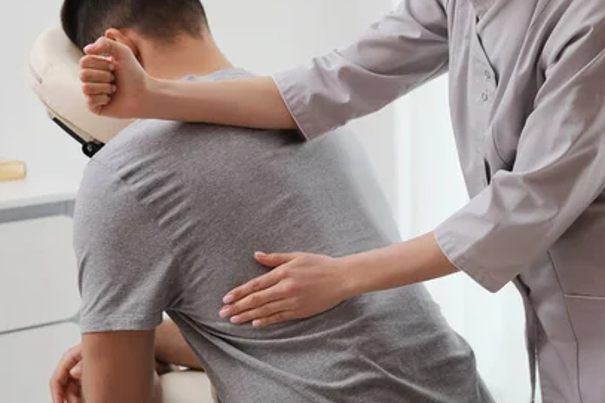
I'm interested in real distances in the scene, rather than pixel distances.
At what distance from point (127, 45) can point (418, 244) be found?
0.51 meters

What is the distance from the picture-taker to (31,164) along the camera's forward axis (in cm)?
290

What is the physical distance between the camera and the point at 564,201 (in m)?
1.18

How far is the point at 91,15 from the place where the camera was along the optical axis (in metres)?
1.57

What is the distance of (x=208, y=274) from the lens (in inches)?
52.3

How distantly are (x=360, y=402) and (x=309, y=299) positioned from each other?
0.14 m

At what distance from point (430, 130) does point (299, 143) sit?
68.7 inches

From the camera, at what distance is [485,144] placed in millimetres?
1300

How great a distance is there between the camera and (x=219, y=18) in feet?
10.4

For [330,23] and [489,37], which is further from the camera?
[330,23]

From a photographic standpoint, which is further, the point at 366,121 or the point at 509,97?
the point at 366,121

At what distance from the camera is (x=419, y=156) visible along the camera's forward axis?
10.5 ft

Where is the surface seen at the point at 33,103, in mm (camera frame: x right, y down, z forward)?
(-671, -244, 2882)

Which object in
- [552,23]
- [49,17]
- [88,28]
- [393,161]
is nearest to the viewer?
[552,23]

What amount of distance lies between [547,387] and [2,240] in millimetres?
1327

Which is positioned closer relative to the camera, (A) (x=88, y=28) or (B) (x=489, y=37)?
(B) (x=489, y=37)

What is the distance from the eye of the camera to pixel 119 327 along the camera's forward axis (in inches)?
51.2

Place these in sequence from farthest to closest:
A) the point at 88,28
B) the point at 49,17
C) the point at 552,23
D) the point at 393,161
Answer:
the point at 393,161 → the point at 49,17 → the point at 88,28 → the point at 552,23

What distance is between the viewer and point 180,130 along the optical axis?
1.37 meters

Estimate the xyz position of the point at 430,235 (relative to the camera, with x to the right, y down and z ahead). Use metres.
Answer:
(0.14, 0.04, 1.24)

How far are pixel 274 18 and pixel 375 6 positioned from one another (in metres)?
0.32

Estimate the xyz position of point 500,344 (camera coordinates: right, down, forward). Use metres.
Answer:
(0.49, 0.35, 2.90)

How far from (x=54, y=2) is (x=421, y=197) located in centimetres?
112
